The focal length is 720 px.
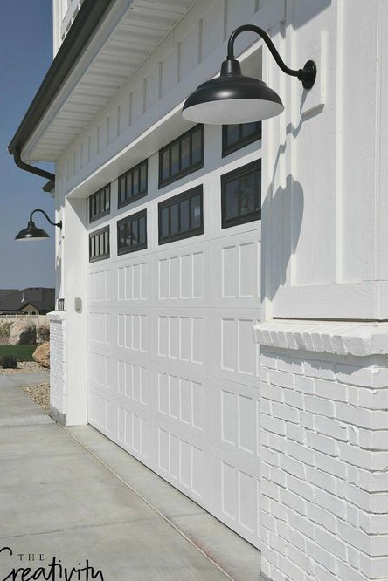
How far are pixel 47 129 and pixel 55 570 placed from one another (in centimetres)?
607

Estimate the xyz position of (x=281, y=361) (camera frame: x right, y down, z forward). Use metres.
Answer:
(0.47, 0.38, 3.86)

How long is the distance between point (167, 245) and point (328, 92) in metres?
3.50

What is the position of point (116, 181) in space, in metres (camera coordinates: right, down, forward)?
(-0.94, -1.34, 8.78)

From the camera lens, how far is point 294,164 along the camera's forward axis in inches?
155

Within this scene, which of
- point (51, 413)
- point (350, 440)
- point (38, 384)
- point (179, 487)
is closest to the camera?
point (350, 440)

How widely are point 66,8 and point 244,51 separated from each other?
6.39m

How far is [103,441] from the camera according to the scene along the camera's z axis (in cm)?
900

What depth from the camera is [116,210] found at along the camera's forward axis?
8.77 meters

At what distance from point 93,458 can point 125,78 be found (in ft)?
13.5

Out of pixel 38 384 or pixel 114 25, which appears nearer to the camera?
pixel 114 25

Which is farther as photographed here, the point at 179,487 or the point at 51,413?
the point at 51,413

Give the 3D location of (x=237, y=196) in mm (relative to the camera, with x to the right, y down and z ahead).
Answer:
(320, -694, 5331)

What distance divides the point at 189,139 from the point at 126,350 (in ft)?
9.54

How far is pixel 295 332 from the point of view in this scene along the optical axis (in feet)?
11.8

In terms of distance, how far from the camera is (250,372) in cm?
502

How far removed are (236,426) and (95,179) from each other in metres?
4.60

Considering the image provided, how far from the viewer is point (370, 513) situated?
2999mm

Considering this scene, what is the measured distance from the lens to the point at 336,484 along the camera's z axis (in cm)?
327

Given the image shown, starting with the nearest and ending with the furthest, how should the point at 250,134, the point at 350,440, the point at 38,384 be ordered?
the point at 350,440 < the point at 250,134 < the point at 38,384

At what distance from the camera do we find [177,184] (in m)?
6.61

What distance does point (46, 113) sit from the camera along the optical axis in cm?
867

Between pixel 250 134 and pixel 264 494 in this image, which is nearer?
pixel 264 494
